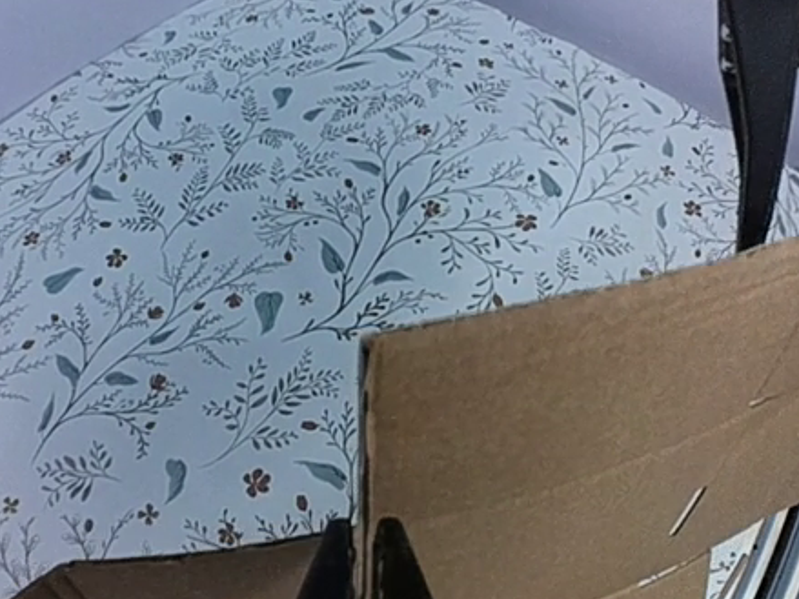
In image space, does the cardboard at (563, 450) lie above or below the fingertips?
above
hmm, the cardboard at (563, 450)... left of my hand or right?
right
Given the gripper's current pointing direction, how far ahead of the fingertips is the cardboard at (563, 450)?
2.2 cm
